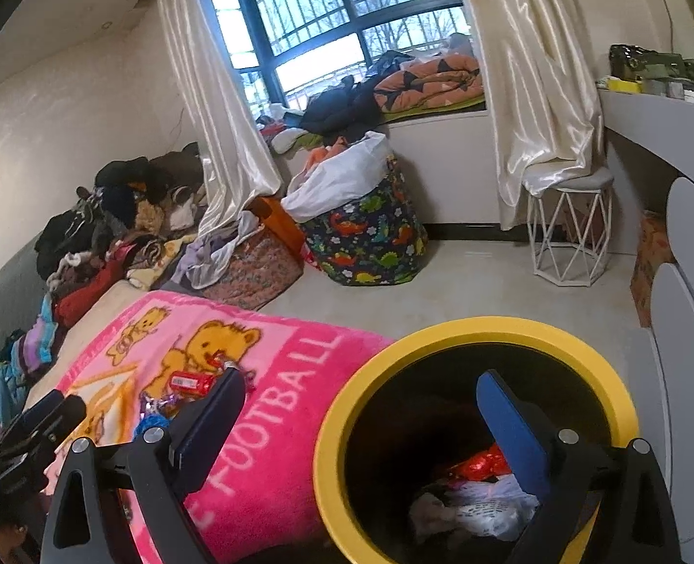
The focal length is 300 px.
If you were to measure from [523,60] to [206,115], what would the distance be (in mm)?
1651

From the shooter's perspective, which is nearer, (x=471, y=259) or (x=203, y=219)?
(x=471, y=259)

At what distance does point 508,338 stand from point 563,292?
36.62 inches

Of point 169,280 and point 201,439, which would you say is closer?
point 201,439

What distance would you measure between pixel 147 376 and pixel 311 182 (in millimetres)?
902

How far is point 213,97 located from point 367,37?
1157mm

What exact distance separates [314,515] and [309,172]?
3.845 ft

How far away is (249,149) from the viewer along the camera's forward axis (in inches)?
62.98

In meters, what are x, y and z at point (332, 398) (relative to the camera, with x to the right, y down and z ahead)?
(-0.016, 0.125, 0.306)

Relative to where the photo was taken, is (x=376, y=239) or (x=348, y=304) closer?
(x=376, y=239)

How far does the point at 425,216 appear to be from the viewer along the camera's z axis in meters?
1.489

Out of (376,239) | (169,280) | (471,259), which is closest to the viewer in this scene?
(376,239)

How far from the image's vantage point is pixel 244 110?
1466mm

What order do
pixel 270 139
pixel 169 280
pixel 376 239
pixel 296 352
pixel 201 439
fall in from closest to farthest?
pixel 201 439, pixel 296 352, pixel 376 239, pixel 169 280, pixel 270 139

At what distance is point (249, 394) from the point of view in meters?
0.339

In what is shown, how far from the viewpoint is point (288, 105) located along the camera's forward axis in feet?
7.422

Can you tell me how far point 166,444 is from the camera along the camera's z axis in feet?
0.210

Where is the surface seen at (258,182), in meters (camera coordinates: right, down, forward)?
(-0.531, -0.595, 1.663)

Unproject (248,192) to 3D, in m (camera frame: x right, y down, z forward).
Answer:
(-0.605, -0.543, 1.699)

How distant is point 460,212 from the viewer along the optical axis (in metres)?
1.365

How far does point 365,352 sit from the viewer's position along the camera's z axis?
364 mm

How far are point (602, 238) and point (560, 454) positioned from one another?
1.255 m

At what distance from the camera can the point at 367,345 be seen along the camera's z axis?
0.374 meters
